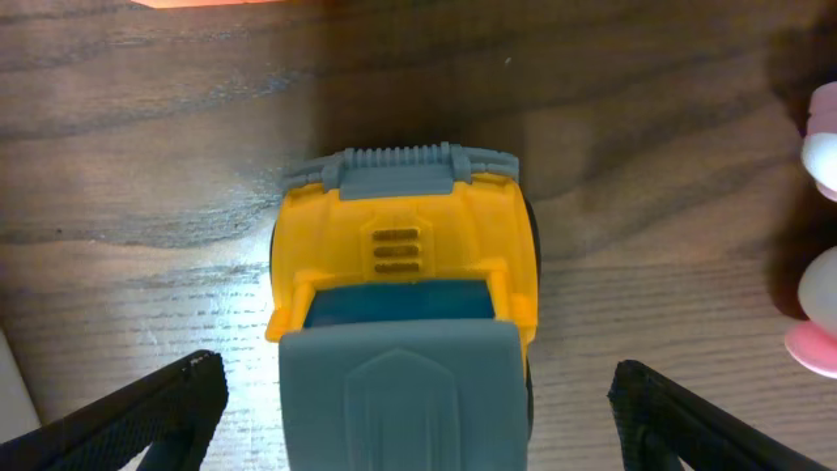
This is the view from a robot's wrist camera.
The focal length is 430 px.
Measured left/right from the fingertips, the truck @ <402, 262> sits 0.002 m left.
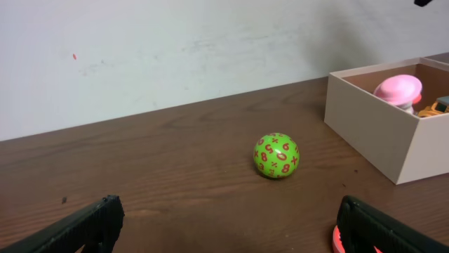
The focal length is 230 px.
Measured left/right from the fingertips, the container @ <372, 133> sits 0.212 m right.
